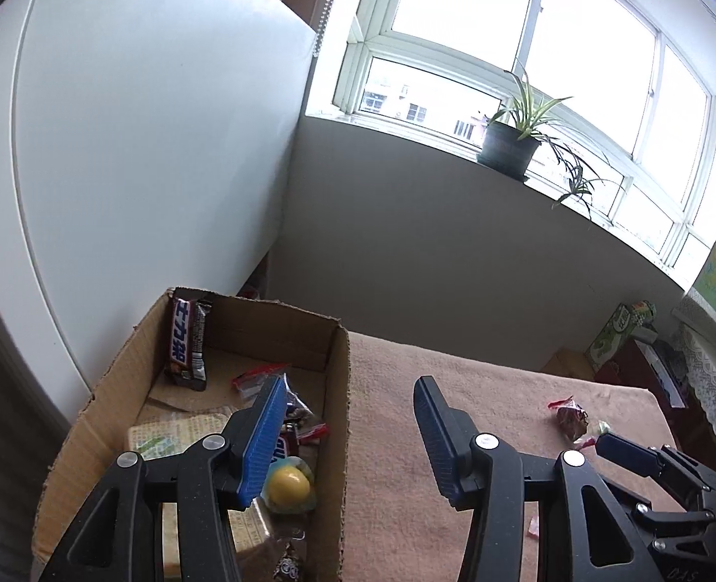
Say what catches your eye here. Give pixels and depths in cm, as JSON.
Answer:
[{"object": "cardboard box", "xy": [339, 421], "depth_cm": 19.6}]

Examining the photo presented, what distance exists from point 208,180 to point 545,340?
1.031m

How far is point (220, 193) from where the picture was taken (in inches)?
14.75

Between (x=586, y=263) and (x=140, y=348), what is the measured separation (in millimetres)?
1010

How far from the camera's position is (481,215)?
69.5 cm

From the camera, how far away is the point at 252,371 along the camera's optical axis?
0.823ft

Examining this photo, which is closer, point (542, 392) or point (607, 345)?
point (542, 392)

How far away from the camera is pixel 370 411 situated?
0.874 ft

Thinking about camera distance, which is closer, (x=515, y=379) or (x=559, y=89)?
(x=515, y=379)

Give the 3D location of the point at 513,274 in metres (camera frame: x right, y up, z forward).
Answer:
(0.431, 0.050, 0.770)

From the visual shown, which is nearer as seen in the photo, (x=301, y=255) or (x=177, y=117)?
(x=177, y=117)

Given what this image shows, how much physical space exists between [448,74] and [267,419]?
1.517 metres

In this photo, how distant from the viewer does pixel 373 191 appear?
2.274 feet

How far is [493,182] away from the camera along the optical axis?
0.649m

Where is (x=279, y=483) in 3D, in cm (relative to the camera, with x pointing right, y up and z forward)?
(-4.4, -10.8, 14.3)

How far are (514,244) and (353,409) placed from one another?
2.168 ft

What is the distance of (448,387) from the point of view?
313 mm

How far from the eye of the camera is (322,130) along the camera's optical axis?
0.625 meters
